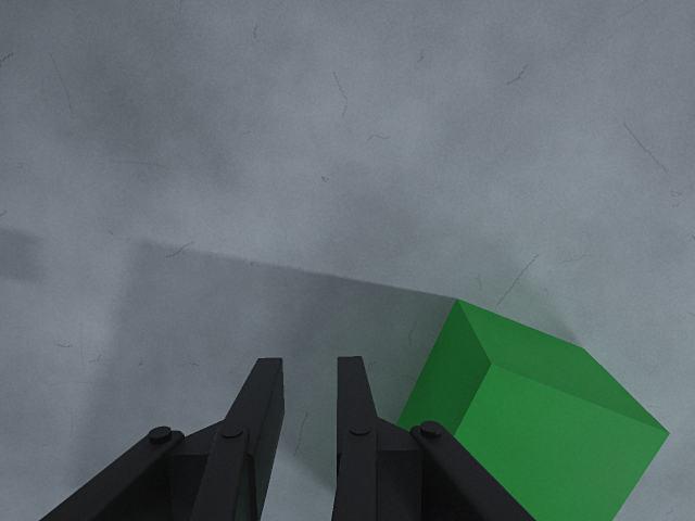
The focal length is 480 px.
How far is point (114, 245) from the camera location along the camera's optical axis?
207 millimetres

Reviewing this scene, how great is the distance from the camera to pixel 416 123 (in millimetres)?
188

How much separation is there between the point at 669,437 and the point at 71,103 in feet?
0.972

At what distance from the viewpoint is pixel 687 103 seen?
18.1 centimetres

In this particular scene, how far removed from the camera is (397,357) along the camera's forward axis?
213mm

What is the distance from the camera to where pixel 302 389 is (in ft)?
0.720

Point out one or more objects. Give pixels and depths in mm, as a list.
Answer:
- block (535,415): 148 mm

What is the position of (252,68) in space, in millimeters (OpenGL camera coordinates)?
(-37, 75, -186)

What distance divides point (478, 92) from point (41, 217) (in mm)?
189

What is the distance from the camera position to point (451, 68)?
0.183 meters

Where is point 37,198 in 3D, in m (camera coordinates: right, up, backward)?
(-0.132, 0.027, -0.203)

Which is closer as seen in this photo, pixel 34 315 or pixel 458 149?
pixel 458 149

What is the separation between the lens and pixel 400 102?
187mm

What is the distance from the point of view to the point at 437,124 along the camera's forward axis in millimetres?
188

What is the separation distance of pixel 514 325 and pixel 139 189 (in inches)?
6.57

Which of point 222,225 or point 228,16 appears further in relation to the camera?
point 222,225

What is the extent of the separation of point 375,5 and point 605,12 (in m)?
0.085

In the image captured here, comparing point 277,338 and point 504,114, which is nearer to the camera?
point 504,114
